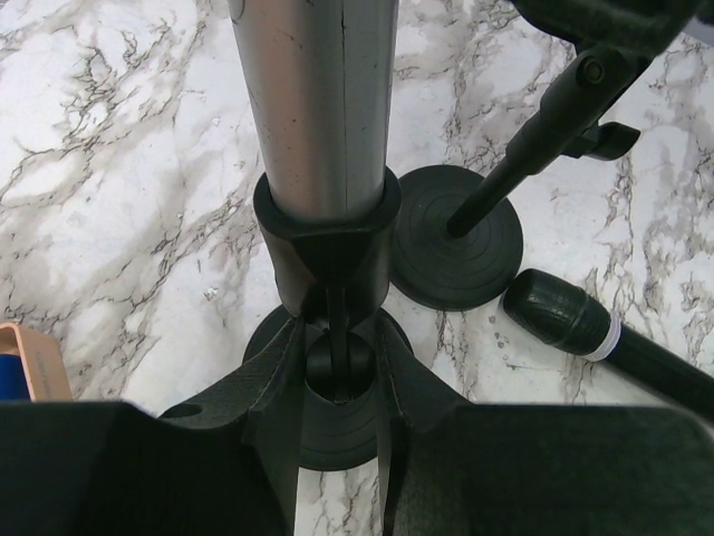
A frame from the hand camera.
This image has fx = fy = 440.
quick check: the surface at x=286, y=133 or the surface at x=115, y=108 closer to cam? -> the surface at x=286, y=133
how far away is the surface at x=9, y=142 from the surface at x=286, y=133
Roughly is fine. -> 12 inches
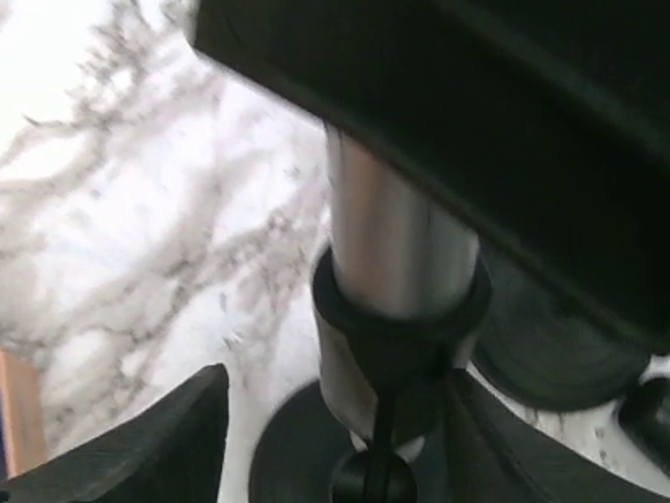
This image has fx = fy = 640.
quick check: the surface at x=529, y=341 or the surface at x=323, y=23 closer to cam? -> the surface at x=323, y=23
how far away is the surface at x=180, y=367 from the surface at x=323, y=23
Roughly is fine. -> 10 inches
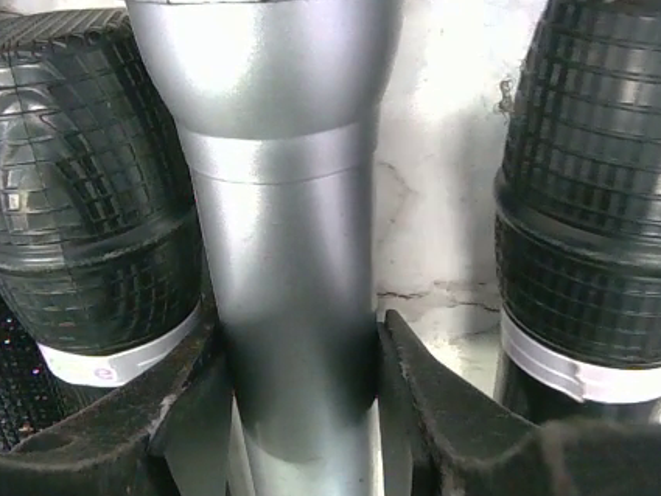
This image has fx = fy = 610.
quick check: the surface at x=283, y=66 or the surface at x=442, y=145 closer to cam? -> the surface at x=283, y=66
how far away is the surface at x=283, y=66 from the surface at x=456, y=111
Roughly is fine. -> 2 inches
